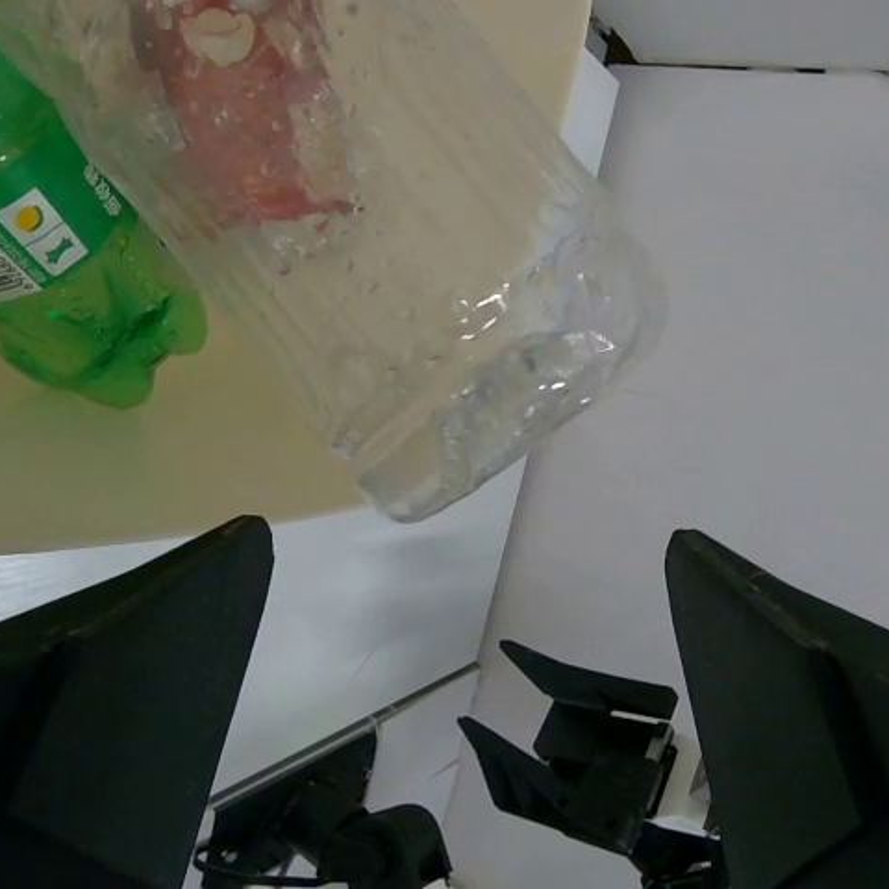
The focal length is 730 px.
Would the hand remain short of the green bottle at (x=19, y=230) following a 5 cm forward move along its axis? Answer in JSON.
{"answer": true}
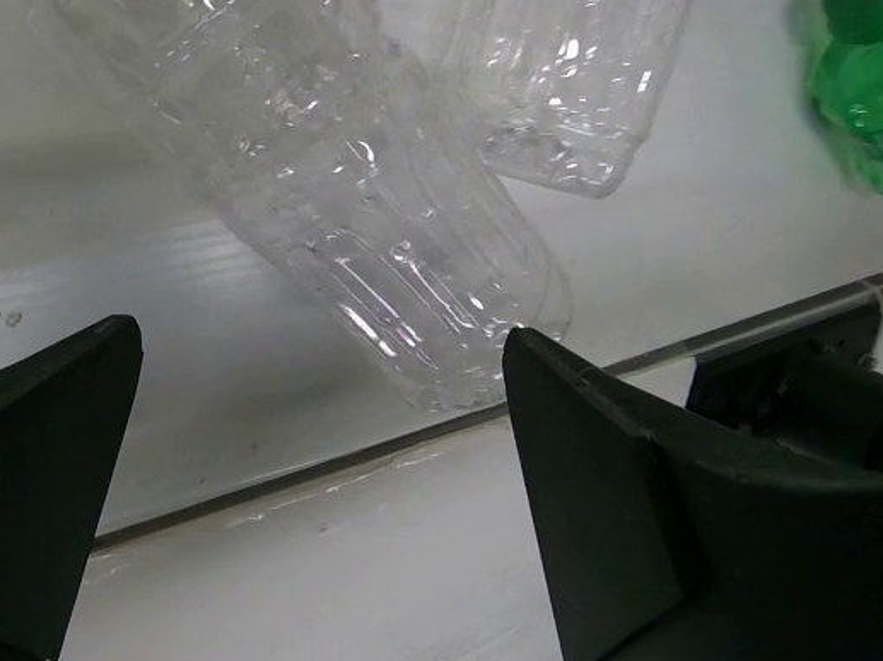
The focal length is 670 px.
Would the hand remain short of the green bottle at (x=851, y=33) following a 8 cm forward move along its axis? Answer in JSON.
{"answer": true}
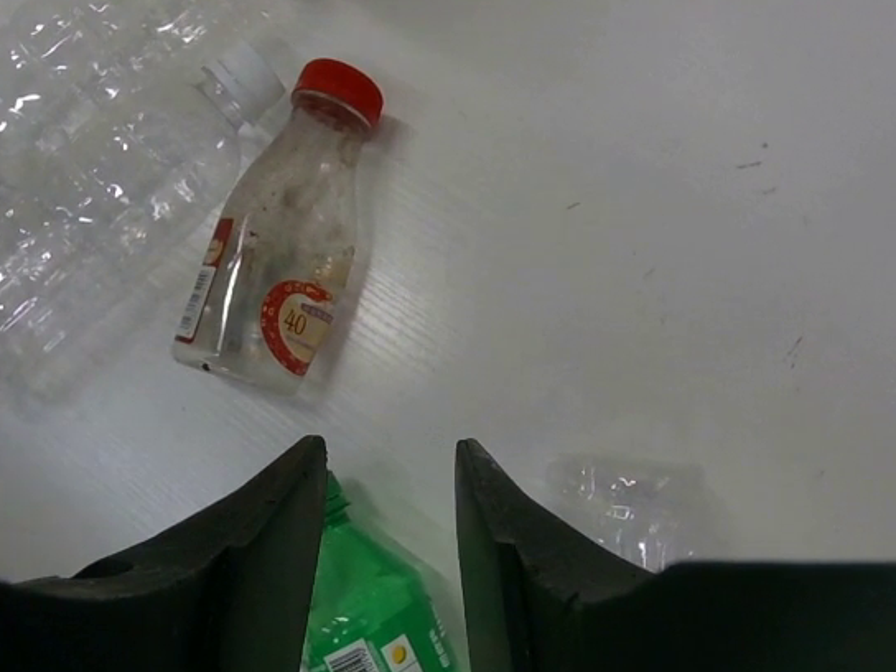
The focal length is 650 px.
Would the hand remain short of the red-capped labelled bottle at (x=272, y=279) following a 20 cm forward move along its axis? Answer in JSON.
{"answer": false}
